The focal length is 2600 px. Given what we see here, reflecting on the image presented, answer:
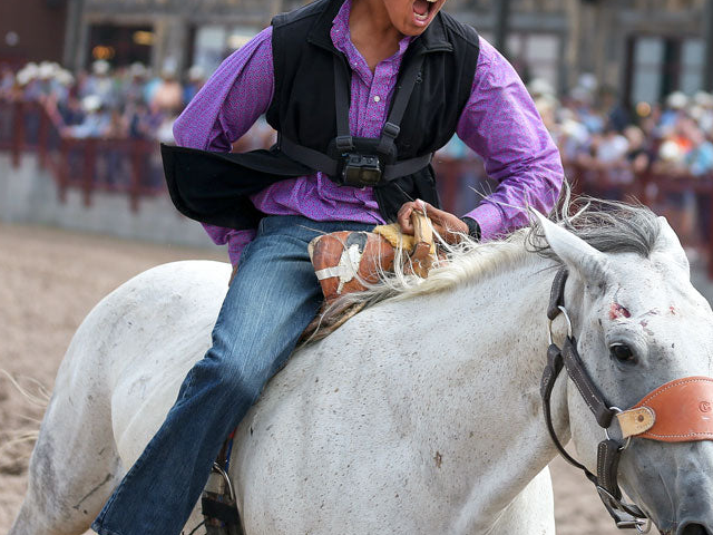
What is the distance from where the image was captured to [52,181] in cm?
3815

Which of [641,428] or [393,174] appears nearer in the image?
[641,428]

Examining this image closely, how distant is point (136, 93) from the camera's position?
38.1m

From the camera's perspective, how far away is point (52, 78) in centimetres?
3967

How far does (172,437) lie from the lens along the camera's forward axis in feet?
21.3

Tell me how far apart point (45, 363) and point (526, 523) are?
11.6m

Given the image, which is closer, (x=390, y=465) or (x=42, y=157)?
(x=390, y=465)

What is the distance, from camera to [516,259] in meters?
6.18

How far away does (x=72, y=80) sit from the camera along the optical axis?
40633 millimetres

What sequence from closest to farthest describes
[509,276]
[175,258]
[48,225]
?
[509,276] < [175,258] < [48,225]

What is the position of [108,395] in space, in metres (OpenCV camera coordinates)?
(-0.77, 0.40, 8.09)

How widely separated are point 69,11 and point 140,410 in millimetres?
40881

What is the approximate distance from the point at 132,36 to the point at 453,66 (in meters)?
40.3

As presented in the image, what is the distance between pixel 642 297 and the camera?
5379 mm

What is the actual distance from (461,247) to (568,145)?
22.5m

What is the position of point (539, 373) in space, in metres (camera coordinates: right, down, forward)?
(0.41, 0.24, 5.83)

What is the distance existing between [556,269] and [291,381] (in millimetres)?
977

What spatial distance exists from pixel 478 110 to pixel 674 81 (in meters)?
30.0

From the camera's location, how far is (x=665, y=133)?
2858 centimetres

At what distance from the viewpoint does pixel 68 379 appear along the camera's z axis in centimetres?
844

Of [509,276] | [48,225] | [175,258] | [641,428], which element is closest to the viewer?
[641,428]

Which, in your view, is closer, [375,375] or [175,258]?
[375,375]

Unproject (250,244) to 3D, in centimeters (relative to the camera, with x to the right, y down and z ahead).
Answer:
(-29, -6, 707)
